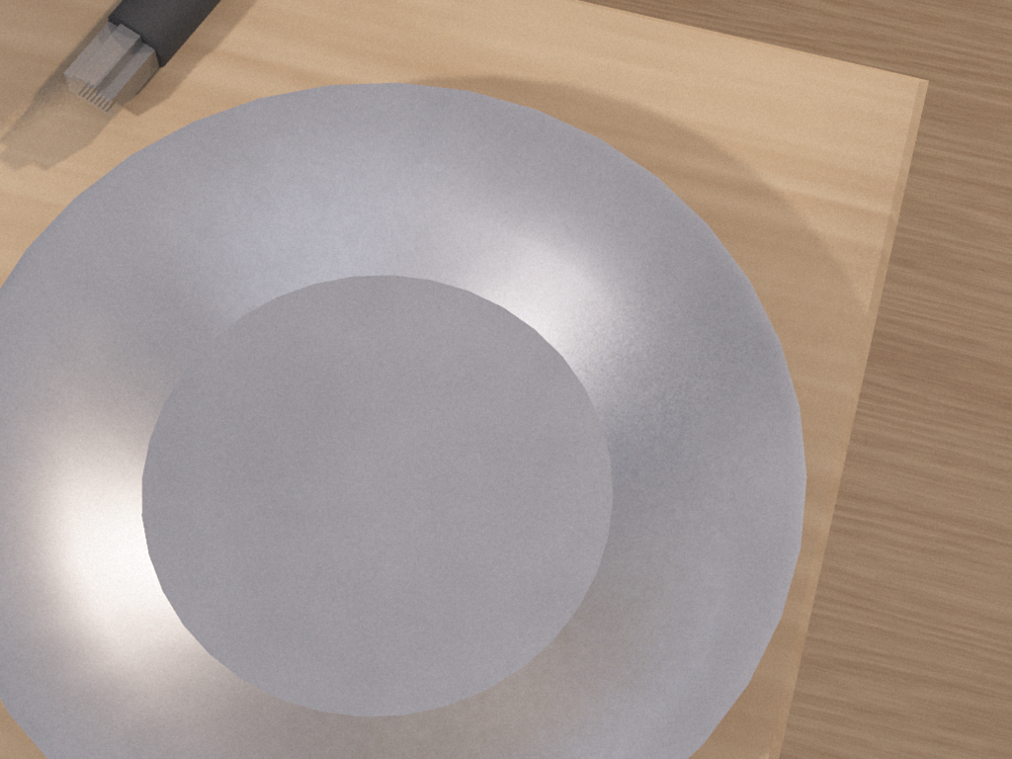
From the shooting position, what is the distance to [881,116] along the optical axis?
493 millimetres

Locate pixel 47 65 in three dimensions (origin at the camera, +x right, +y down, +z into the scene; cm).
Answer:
(-9.3, -6.4, 49.5)

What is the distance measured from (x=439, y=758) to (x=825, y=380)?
0.351 feet

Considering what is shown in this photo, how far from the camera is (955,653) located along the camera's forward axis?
1.254m

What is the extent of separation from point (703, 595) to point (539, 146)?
9.4 cm

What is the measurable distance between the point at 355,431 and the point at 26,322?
0.065 meters

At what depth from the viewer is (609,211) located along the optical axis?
1.529 ft

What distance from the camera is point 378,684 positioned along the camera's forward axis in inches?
17.35

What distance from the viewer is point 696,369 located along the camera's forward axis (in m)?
0.456

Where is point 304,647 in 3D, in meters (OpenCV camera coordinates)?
(-0.037, 0.049, 0.443)

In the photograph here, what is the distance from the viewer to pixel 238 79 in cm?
49.5

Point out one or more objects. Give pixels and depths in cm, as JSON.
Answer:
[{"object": "plate", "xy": [387, 447], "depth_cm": 45.9}]

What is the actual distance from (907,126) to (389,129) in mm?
106

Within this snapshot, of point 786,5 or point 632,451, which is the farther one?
point 786,5

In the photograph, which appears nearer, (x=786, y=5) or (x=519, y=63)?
(x=519, y=63)

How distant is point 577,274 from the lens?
1.532 feet

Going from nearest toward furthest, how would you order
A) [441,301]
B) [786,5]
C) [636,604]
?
[636,604] → [441,301] → [786,5]

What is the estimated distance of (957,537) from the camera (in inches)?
50.35
